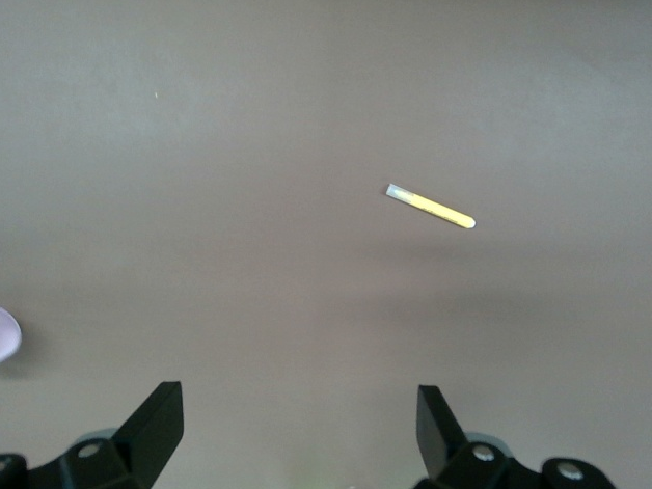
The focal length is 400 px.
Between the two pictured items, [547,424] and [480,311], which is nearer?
[480,311]

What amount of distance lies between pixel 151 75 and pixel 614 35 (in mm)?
603

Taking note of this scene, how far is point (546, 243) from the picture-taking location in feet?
1.911

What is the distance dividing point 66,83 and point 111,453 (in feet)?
1.779

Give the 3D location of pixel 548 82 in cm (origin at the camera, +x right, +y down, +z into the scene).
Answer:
(29.9, -21.7, 53.1)

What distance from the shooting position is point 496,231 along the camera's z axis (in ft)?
1.884

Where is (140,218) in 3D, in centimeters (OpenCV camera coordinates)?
(-25.1, -3.5, 54.5)

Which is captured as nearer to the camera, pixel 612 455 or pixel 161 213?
pixel 161 213

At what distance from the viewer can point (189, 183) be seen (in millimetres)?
538

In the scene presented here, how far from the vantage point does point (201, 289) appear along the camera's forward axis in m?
0.573

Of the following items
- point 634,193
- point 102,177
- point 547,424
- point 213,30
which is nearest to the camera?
point 213,30

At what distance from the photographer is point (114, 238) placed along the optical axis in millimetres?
549

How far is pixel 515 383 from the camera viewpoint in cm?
63.4

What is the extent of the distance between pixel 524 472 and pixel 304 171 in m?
0.474

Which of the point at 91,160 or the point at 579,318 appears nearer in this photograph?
the point at 91,160

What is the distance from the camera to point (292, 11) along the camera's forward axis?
49.6 cm

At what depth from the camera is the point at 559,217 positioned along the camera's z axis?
1.884 ft

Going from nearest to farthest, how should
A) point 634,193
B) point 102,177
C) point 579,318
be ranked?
point 102,177, point 634,193, point 579,318

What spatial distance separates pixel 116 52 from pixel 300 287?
382 mm

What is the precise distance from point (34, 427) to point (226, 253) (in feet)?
1.327

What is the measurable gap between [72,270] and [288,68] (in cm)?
40.3

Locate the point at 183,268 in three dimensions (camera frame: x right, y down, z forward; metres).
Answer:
(-0.200, 0.034, 0.565)

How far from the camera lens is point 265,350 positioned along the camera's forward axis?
1.967 ft
